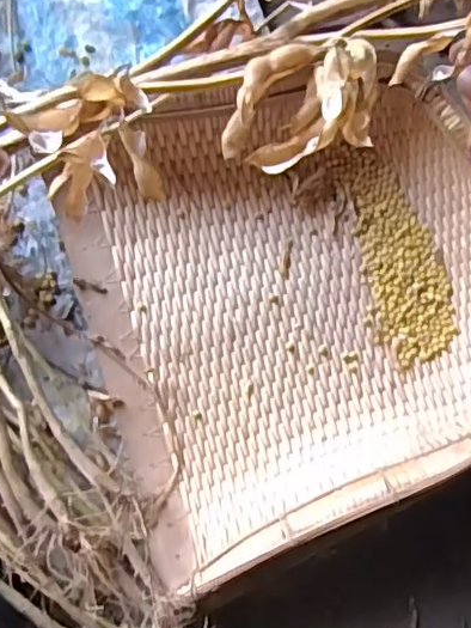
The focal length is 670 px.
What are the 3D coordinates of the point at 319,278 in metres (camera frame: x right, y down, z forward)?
(0.091, -0.037, 0.712)

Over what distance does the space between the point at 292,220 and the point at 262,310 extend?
0.337ft

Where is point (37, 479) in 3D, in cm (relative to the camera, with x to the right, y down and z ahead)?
(-17.2, 14.6, 60.4)

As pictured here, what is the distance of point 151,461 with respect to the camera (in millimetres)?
680

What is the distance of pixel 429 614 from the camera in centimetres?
68.2

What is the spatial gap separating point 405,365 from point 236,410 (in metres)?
0.19

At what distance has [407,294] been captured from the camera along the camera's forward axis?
0.71 metres

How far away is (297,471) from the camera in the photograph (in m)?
0.66

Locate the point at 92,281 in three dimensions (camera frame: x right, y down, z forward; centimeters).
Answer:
(-14.3, -3.2, 70.2)

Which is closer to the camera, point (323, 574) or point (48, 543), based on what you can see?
point (48, 543)

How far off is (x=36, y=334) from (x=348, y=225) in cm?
34.5

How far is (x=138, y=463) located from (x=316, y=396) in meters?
0.19

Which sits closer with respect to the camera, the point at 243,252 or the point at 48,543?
the point at 48,543

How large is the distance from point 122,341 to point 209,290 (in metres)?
0.10

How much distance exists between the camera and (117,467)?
0.64m

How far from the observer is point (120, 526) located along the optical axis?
604 mm

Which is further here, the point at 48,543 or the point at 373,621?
the point at 373,621

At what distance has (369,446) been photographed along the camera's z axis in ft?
2.17

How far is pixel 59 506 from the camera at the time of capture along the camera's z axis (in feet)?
1.93

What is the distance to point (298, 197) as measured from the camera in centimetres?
71.6

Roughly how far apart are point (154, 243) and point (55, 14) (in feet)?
0.91
